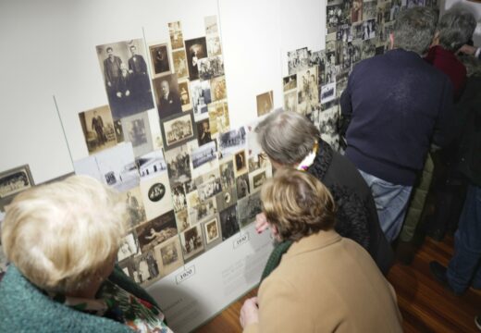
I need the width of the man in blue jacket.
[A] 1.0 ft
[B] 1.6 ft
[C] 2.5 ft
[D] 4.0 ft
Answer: [B] 1.6 ft
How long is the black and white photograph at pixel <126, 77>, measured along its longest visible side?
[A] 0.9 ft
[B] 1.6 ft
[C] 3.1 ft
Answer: [A] 0.9 ft
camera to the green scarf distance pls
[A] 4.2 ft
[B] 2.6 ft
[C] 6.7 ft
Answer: [C] 6.7 ft
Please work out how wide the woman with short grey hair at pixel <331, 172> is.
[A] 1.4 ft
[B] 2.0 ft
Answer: [A] 1.4 ft
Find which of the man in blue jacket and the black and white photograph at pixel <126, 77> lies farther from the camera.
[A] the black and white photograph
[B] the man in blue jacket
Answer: [B] the man in blue jacket
